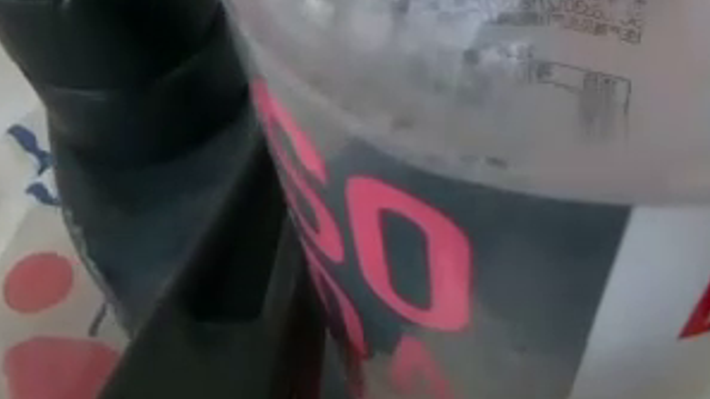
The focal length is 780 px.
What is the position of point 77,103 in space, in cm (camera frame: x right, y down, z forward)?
(-4.2, -1.5, 12.6)

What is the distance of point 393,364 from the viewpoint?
0.088m

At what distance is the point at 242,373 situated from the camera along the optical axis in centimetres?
8.2

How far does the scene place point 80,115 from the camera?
0.128 metres

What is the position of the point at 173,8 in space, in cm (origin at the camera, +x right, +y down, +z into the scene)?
(-2.7, -2.9, 11.8)

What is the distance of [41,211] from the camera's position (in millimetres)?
219

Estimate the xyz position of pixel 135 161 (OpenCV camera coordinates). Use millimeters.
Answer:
(-35, -7, 131)

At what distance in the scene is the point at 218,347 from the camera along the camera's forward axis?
0.277ft

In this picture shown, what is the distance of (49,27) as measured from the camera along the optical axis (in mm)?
115

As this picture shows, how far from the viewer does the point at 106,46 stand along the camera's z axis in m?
0.118

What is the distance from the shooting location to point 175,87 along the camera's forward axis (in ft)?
0.415

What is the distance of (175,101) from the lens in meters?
0.128

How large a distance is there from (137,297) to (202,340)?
0.203ft
